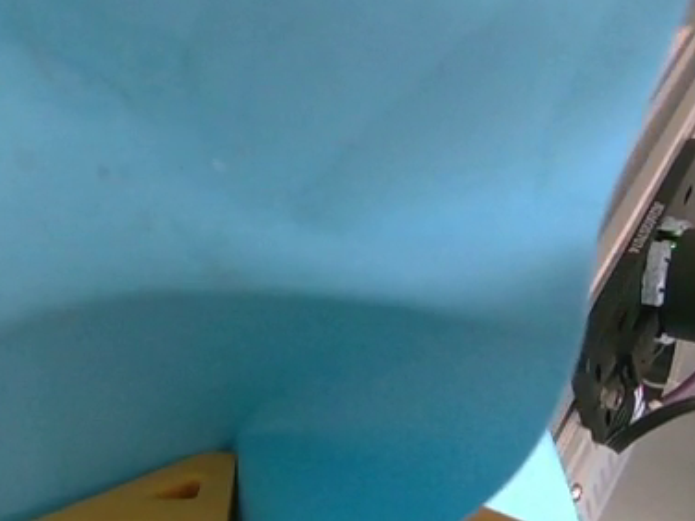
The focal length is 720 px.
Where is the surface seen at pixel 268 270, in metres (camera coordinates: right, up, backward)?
(-0.011, -0.001, -0.097)

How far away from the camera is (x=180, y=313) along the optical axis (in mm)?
94

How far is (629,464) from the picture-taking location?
0.469 meters

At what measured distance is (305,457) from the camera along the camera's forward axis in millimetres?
84

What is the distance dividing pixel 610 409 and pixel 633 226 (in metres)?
0.102

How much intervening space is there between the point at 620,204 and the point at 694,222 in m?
0.107

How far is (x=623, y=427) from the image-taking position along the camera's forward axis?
1.363 feet

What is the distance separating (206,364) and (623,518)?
1.459 ft

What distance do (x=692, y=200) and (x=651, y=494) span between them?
195 millimetres

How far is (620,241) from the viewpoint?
415 millimetres

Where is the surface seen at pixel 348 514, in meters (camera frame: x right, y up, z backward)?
(0.000, -0.025, -0.074)

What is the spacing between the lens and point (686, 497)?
0.588m

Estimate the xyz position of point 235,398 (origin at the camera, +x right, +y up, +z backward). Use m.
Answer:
(-0.015, -0.018, -0.096)

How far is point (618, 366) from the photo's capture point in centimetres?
40.9

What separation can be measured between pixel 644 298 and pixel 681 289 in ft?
0.062

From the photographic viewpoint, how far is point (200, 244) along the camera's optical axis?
0.094m

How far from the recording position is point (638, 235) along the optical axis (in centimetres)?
42.8
